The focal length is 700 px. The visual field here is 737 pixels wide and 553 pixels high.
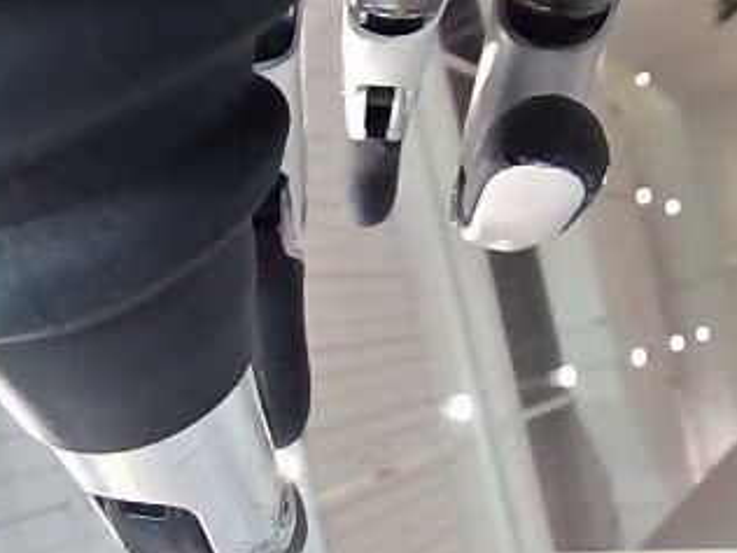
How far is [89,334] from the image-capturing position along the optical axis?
2.28 inches

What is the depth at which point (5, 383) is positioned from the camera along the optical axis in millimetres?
60

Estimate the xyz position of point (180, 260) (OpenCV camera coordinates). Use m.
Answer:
(-0.015, -0.001, 0.055)

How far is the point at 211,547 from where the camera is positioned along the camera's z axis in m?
0.09

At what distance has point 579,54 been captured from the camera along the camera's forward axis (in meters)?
0.12

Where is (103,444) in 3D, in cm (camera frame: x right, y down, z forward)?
(-2.7, 1.7, 6.9)

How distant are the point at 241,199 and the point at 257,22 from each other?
0.044 feet

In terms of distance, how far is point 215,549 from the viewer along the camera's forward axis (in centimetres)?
9.3

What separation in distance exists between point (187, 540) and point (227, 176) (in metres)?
0.06

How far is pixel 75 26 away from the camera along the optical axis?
43mm

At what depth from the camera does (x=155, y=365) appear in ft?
0.21

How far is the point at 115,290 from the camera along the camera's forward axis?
0.05 m

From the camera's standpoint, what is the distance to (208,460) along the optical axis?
0.08m

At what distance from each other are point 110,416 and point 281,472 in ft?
0.15

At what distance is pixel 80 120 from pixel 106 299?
0.01 meters

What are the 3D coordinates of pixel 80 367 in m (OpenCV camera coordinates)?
(-0.026, 0.008, 0.061)
